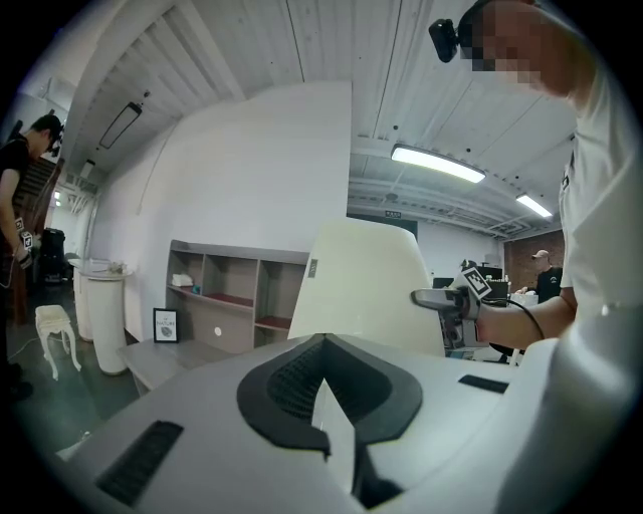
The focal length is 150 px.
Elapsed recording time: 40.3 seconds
Report the depth value at point (355, 117). Roughly is fine. Answer: 1.30 m
What's the straight distance from point (227, 342) over to point (355, 117)? Roughly is fine. Answer: 2.29 m
What is the distance between the shelf at (226, 291) and the board at (366, 286), measured point to point? Roughly is fine. Answer: 0.79 m
Taking the board at (366, 286) as the closer one, how much farther is the shelf at (226, 291)? Roughly is fine. Answer: 0.51 m
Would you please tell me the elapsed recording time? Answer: The elapsed recording time is 40.3 seconds.
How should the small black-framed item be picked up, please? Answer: Gently, by the edges of its frame.
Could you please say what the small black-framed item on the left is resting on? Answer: The small black-framed item is resting on the grey desk surface, in front of the shelving unit.
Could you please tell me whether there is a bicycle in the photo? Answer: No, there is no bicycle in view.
